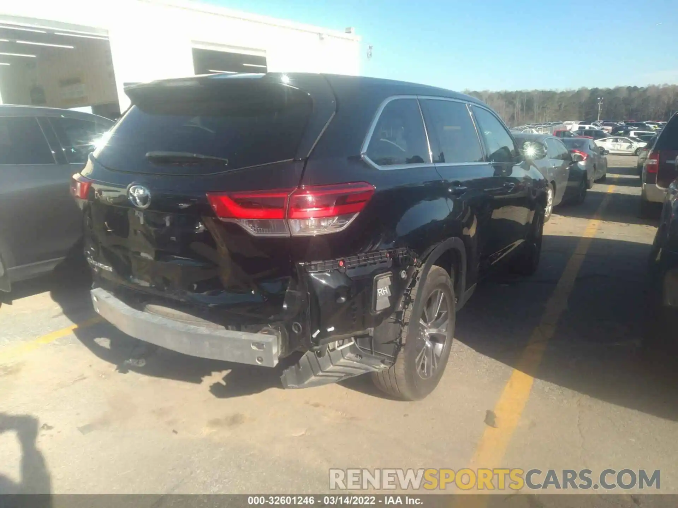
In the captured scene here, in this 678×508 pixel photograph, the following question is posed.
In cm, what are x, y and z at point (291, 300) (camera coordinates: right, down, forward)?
(-22, 22, 240)

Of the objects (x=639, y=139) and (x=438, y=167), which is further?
(x=639, y=139)

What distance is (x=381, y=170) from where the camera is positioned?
2.70 m

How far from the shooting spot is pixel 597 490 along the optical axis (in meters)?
2.51

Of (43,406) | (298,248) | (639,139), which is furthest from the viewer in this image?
(639,139)

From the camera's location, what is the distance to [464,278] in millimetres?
3596

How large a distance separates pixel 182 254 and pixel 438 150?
69.7 inches

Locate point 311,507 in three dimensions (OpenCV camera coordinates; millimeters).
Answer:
(-129, 1197, 2420)

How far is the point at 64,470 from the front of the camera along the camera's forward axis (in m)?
2.65

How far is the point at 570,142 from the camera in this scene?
1241cm

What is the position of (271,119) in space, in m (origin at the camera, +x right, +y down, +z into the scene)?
(-0.34, -0.68, 2.61)

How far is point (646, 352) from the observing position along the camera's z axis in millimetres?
3836

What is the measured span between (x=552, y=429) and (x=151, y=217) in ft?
8.32

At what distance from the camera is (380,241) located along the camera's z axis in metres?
2.56

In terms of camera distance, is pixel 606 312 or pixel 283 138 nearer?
pixel 283 138

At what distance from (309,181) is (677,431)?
2526 millimetres

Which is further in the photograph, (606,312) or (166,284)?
(606,312)

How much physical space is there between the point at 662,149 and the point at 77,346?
27.8 ft

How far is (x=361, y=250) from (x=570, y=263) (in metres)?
4.68

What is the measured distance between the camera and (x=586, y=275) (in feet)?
18.9

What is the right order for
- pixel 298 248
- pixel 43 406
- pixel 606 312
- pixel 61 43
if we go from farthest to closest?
pixel 61 43 > pixel 606 312 > pixel 43 406 > pixel 298 248

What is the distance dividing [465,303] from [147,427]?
9.63ft

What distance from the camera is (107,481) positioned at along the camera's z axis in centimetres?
257
